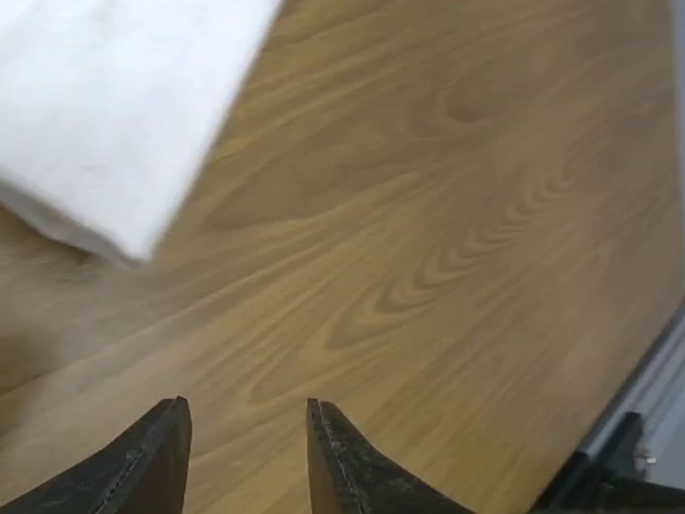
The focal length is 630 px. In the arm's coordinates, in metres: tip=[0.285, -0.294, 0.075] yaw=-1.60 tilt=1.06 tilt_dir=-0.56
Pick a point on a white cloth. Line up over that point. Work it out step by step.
White cloth: at (69, 79)
Where the gripper would land: (118, 390)
Error right in the picture ≈ -0.024 m
Error up in the picture ≈ 0.084 m
Picture right, in the arm's axes = (cos(yaw), sin(yaw)) = (cos(-1.60), sin(-1.60)) = (-0.029, -1.000)
Picture up, in the arm's axes = (-sin(yaw), cos(yaw)) = (1.000, -0.029)
Move = error right × picture right + error up × picture up = -0.024 × (-0.029, -1.000) + 0.084 × (1.000, -0.029) = (0.085, 0.022) m
Target = tip + move = (0.285, -0.294) + (0.085, 0.022) = (0.370, -0.272) m
Distance to move = √(0.085² + 0.022²) = 0.088 m
Lined up to begin with (within 0.02 m)? 0.088 ≥ 0.02, so no
